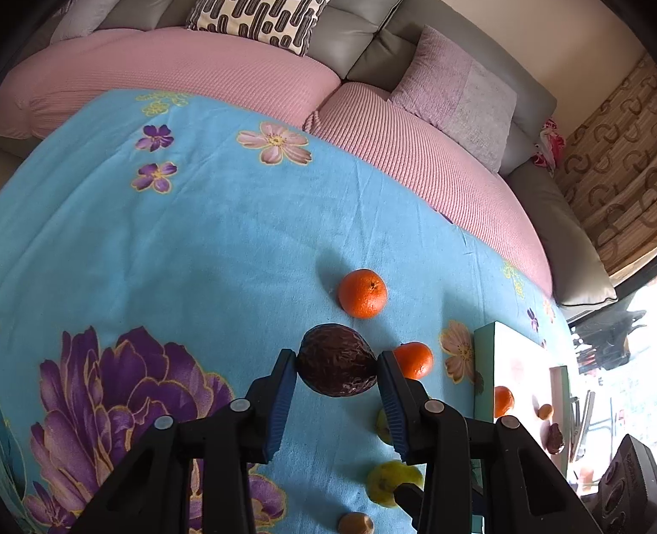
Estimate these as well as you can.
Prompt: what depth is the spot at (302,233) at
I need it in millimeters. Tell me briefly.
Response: It's roughly 223 mm from the lens.

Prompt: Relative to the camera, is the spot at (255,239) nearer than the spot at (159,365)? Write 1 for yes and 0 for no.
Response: 0

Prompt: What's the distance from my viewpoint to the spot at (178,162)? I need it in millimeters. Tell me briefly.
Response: About 200 mm.

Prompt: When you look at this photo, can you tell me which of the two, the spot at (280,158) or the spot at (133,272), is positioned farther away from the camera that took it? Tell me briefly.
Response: The spot at (280,158) is deeper.

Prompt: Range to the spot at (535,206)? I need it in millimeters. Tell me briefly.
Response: Estimated at 677 mm.

